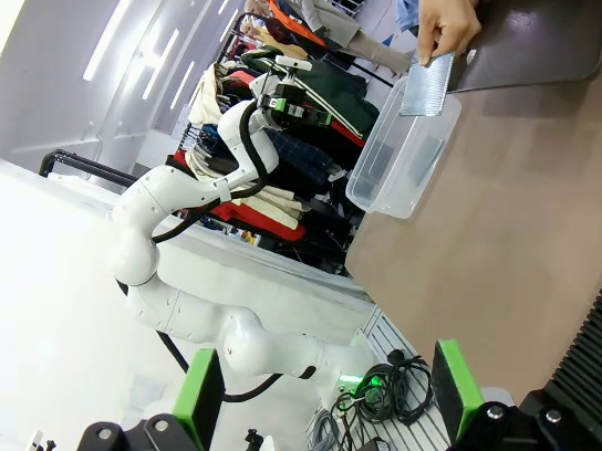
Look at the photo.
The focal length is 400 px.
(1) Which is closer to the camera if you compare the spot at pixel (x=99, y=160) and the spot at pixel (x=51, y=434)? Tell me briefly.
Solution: the spot at pixel (x=51, y=434)
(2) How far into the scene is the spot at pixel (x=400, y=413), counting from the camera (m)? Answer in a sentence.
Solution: That's 0.80 meters.
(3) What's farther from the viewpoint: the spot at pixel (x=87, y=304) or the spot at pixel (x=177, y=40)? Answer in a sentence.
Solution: The spot at pixel (x=177, y=40) is further away.
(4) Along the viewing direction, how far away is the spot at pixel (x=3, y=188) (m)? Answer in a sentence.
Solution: Its depth is about 1.66 meters.
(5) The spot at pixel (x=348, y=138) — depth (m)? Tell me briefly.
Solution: 1.99 meters, roughly.
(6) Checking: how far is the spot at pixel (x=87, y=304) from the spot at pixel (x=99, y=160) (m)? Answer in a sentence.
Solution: My estimate is 2.87 meters.
